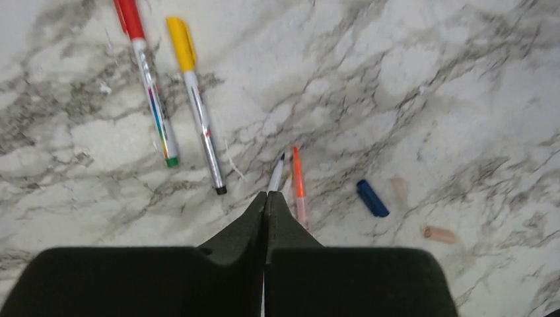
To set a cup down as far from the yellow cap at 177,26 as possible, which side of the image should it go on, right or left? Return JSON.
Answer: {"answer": "right"}
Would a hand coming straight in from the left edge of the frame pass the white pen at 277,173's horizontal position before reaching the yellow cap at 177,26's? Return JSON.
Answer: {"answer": "no"}
